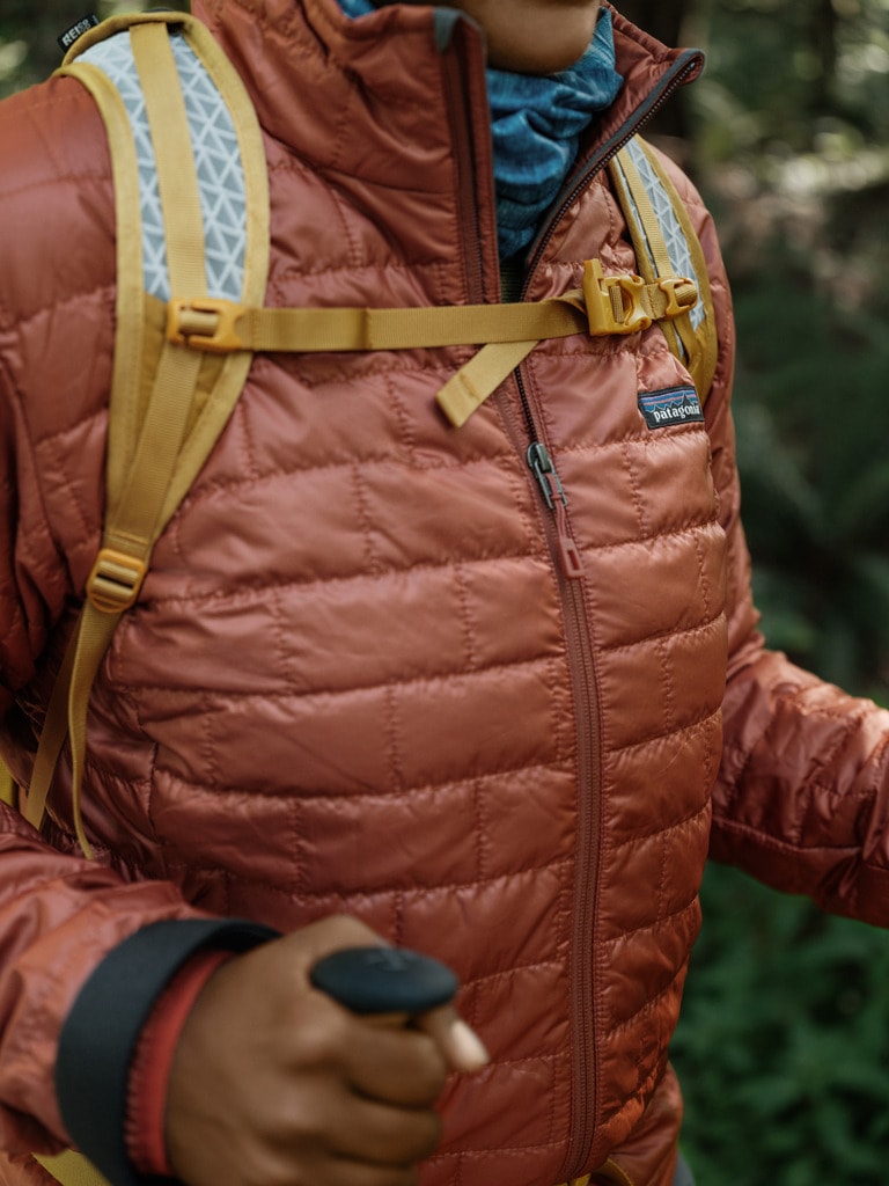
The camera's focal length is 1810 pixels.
Depth reading at the jacket front zipper at column 570, row 586? Tell me briefly. Maybe 893 mm.
how far away is the black pole grip at column 384, row 980 from the camera in this shot
Tell me briefly. Close to 715 mm.
how long the gold buckle at column 204, row 324 in real life
Tell me briefly. Around 35 mm, longest side.
